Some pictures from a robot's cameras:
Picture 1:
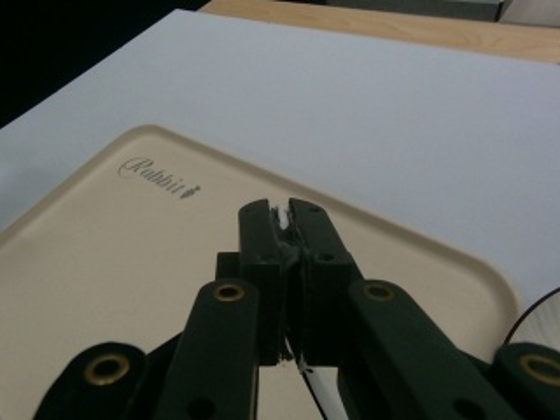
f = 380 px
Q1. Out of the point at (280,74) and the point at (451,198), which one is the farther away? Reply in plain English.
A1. Of the point at (280,74) and the point at (451,198), the camera is farther from the point at (280,74).

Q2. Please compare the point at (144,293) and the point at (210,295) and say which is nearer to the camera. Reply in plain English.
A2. Of the point at (144,293) and the point at (210,295), the one in front from the camera's view is the point at (210,295).

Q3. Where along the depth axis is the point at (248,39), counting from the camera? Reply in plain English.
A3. From the viewpoint of this photo, the point at (248,39) is 49.6 cm away.

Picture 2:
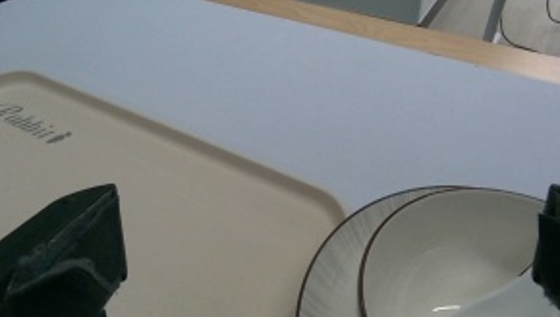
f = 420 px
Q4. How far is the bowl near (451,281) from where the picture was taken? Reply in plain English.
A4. The range from the camera to the bowl near (451,281) is 20.5 cm.

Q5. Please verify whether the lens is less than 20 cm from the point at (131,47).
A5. No

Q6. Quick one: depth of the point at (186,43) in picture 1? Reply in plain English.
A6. Seen from the camera, the point at (186,43) in picture 1 lies at a depth of 52.3 cm.

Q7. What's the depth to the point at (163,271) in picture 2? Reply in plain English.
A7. The distance between the lens and the point at (163,271) in picture 2 is 24.8 cm.

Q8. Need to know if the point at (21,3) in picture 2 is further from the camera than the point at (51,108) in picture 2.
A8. Yes

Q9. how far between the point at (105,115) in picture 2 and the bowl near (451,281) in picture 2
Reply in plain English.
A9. The estimated distance from the bowl near (451,281) in picture 2 to the point at (105,115) in picture 2 is 30.3 cm.

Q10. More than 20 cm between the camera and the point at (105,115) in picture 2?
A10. Yes

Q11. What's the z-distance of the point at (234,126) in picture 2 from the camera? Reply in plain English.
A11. The point at (234,126) in picture 2 lies at roughly 35.3 cm from the camera.

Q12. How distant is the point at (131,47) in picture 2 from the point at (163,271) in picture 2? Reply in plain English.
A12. Straight-line distance, the point at (163,271) in picture 2 to the point at (131,47) in picture 2: 30.2 cm.

